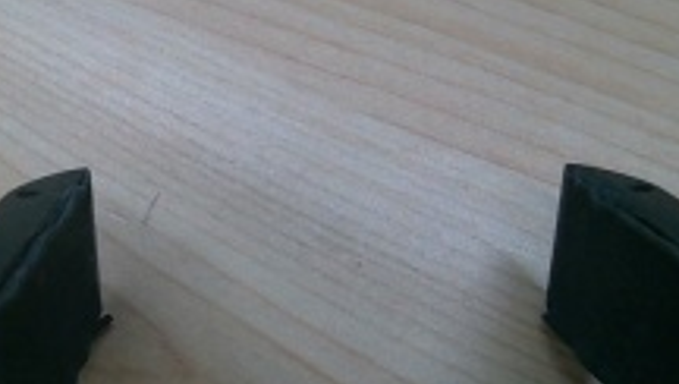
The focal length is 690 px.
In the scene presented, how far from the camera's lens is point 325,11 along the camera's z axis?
0.457ft

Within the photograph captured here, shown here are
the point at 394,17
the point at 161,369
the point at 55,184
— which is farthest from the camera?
the point at 394,17

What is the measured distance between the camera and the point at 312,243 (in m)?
0.117

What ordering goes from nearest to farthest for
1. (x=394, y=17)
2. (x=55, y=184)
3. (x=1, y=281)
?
(x=1, y=281)
(x=55, y=184)
(x=394, y=17)

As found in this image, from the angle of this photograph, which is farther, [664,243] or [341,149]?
[341,149]

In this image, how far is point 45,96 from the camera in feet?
0.408

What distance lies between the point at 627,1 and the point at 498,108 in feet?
0.135

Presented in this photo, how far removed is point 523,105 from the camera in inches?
5.27

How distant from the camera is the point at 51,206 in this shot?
0.078 m

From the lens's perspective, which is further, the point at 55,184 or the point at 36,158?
the point at 36,158

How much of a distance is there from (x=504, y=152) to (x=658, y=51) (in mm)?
42

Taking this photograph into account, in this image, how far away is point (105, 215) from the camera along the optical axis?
11.6cm

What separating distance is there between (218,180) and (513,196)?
0.172 feet

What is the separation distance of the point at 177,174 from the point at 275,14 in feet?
0.133

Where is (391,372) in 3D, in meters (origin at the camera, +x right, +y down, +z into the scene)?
(0.008, 0.028, 0.110)

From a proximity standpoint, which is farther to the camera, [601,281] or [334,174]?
[334,174]

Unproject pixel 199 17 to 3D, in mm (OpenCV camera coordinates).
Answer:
(-29, -36, 136)

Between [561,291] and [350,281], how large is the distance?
0.107 ft

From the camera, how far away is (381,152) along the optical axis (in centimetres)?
12.7

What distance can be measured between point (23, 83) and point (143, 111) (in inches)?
0.96

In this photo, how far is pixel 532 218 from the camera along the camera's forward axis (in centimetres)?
12.4

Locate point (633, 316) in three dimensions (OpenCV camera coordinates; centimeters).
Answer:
(3.2, 1.4, 8.0)

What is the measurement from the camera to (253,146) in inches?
4.89
